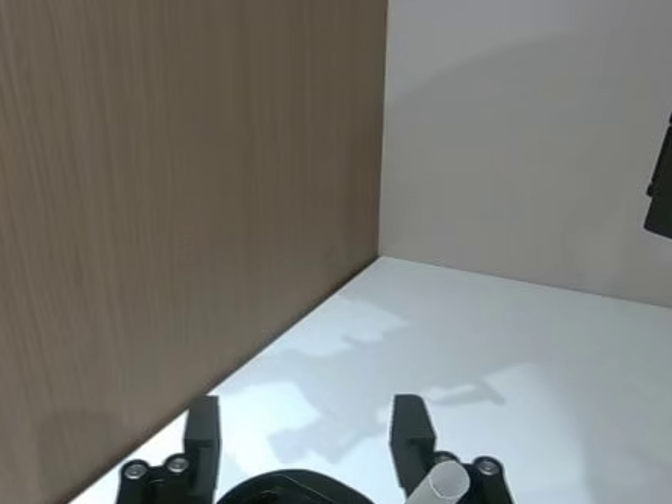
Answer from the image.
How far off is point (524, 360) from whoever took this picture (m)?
0.540m

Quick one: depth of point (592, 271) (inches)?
26.7in

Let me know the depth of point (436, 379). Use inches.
20.2in

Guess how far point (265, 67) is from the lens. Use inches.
19.0in

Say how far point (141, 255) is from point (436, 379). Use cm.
27.0cm

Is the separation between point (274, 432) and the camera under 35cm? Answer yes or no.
no

